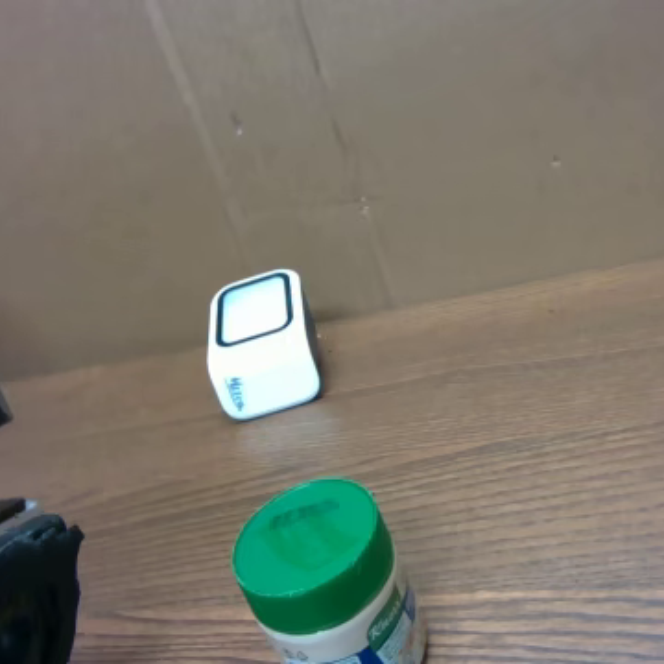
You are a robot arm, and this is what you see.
How far apart are the fingertips and the jar at (316, 556)? In millimetres, please. No need to be exact. Use a full sentence. The gap between the jaw tips and the jar at (316, 556) is about 161 mm.
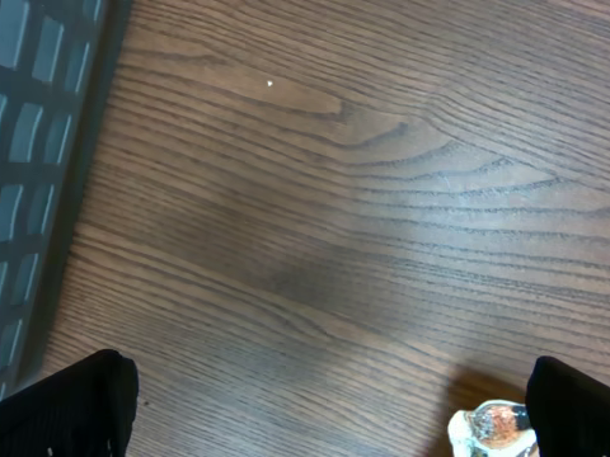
How far apart are the fingertips and the bag at (494, 429)? In millimetres, please. No need to be exact. Use a full sentence. The gap between the jaw tips and the bag at (494, 429) is about 197 mm.
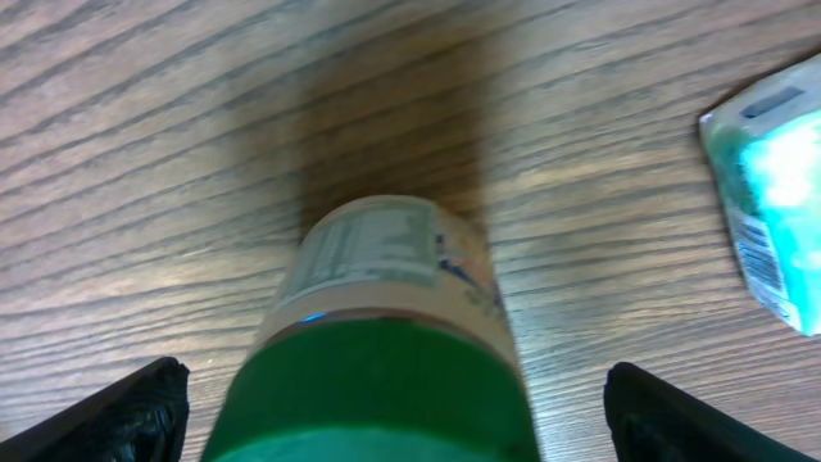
How far apart are the fingertips and the upright green-lidded jar at (386, 347)? In millimetres, please. No need to be exact. Use a full sentence. The gap between the jaw tips and the upright green-lidded jar at (386, 347) is about 28 mm.
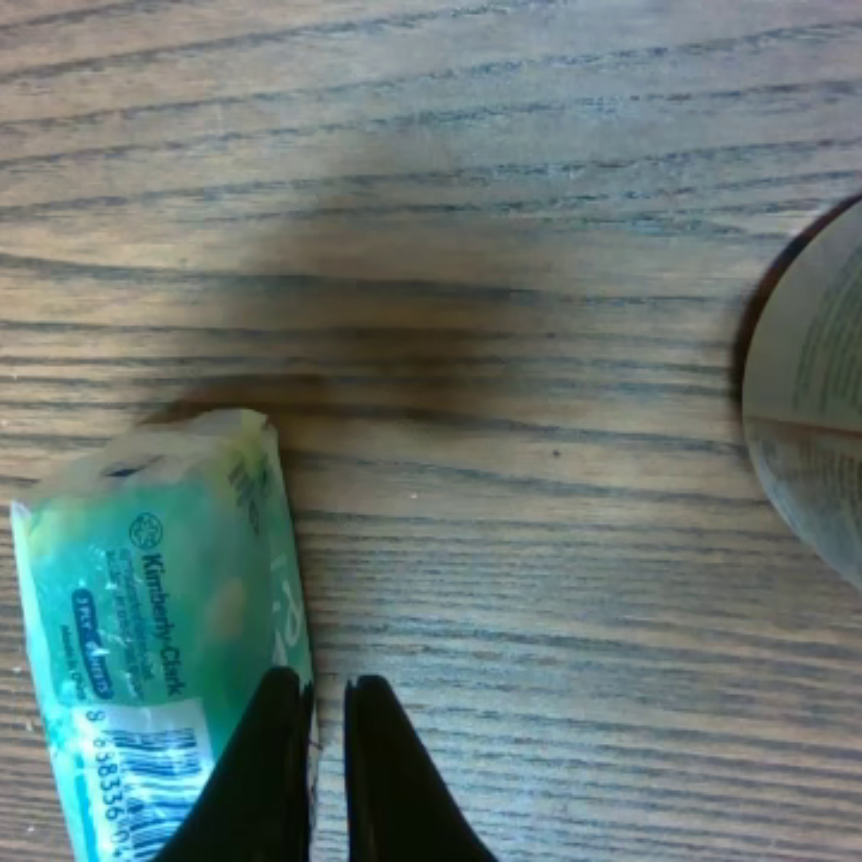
How far apart are the fingertips and the pack at (154, 626)? In millimetres, please. No need to be exact. Use a full sentence. The gap between the jaw tips and the pack at (154, 626) is about 26 mm.
